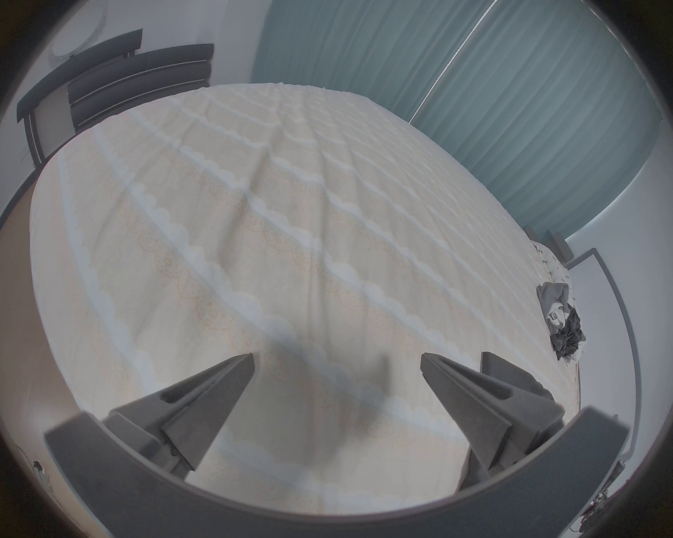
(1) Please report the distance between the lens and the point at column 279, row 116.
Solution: Roughly 270 millimeters.
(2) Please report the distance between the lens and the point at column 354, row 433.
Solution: Roughly 97 millimeters.
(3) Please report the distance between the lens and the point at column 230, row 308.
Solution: Roughly 110 millimeters.
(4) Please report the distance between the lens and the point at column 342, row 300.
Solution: Roughly 145 millimeters.
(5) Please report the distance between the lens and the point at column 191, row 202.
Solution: Roughly 130 millimeters.
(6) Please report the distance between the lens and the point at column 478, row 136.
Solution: Roughly 909 millimeters.
